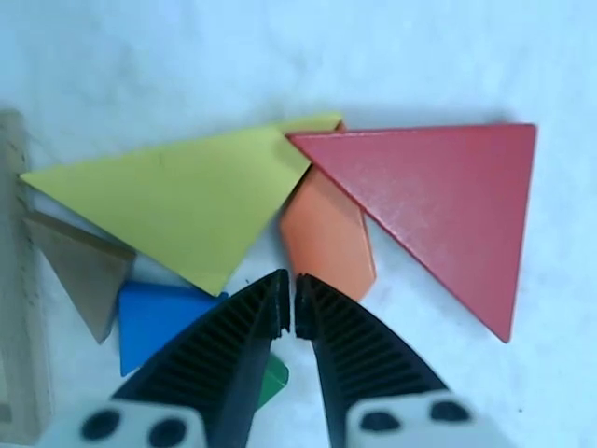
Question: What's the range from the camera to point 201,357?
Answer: 9.3 centimetres.

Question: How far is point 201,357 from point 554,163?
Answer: 11.3 centimetres.

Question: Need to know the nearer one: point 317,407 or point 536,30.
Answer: Point 536,30.

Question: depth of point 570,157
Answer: 12.6 centimetres.

